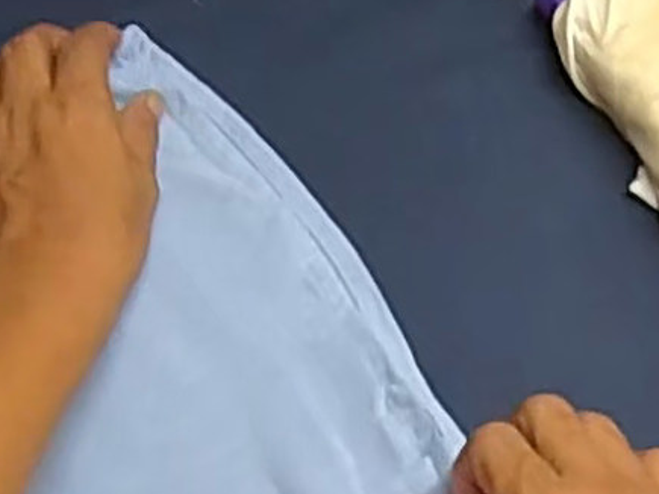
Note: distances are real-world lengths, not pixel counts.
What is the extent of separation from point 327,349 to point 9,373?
0.12 m

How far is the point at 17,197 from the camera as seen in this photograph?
40.8 cm

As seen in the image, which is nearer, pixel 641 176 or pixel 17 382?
pixel 17 382

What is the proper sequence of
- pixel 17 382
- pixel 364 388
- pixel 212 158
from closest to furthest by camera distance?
1. pixel 17 382
2. pixel 364 388
3. pixel 212 158

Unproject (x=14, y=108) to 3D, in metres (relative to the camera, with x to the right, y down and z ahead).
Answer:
(-0.116, -0.052, 0.423)

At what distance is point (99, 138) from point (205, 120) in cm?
6.0

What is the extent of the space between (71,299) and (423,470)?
13.6 cm

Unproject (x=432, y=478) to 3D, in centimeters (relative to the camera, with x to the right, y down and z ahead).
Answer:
(3.7, 8.2, 40.1)

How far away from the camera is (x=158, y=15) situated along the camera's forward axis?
0.49 metres

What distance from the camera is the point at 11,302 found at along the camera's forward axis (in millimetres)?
378

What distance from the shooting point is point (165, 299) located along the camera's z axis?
1.421 feet

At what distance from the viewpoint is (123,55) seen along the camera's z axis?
18.88 inches

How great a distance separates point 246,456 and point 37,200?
118 millimetres

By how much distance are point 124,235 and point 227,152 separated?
0.07 metres

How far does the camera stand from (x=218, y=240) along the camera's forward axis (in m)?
0.44

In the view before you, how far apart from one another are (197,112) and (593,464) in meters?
0.22

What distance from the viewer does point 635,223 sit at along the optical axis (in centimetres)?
43.9

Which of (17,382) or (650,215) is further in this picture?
(650,215)

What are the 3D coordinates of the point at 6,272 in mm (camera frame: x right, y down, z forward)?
(-109, 8, 392)

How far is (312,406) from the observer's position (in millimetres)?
414

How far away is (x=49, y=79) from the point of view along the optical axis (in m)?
0.43

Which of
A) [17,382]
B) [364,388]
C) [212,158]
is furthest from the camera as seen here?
[212,158]
